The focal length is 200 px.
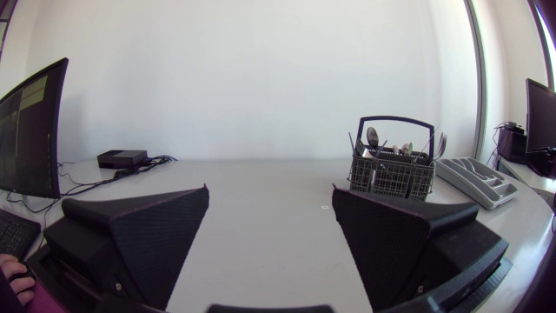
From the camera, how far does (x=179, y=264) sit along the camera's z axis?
0.222 feet

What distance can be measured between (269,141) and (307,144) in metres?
0.160

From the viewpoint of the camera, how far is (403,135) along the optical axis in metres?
0.814

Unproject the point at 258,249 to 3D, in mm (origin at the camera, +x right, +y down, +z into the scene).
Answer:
(-20, 187, 308)

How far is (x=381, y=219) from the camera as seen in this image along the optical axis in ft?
0.201

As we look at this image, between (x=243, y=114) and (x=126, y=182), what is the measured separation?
522 millimetres

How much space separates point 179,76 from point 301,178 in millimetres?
630

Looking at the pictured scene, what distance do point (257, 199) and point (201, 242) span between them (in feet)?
0.659

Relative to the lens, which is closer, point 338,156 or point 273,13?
point 273,13

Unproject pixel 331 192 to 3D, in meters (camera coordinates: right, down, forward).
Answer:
(0.169, 0.139, 0.512)

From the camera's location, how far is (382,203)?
6.3cm

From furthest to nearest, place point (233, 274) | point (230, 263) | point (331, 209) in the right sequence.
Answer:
point (331, 209) → point (230, 263) → point (233, 274)

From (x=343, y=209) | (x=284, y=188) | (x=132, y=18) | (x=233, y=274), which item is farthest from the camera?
(x=132, y=18)

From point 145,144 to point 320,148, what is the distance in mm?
796

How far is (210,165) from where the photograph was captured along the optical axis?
74.3cm

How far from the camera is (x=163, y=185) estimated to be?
0.544m

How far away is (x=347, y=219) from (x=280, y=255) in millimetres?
255

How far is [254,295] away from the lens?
209 mm

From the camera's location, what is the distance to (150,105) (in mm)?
755

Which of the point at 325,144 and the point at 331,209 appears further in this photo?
the point at 325,144

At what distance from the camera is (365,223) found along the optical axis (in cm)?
7.2

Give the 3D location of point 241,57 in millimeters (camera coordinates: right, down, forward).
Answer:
(-114, -333, 726)

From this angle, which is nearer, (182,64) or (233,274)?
(233,274)
